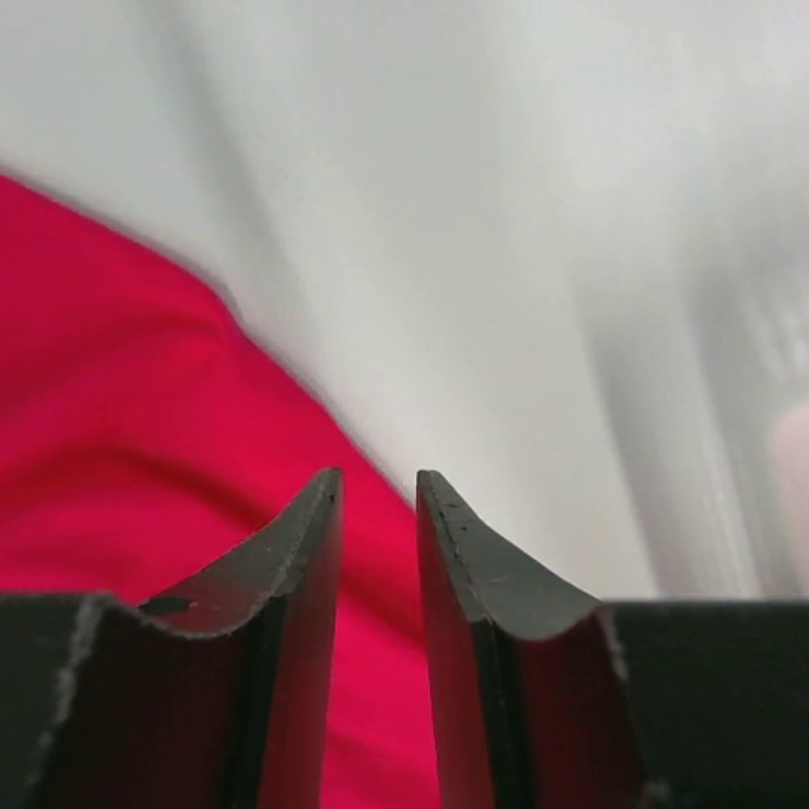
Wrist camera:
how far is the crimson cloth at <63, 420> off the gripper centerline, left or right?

11.3 cm to the left.

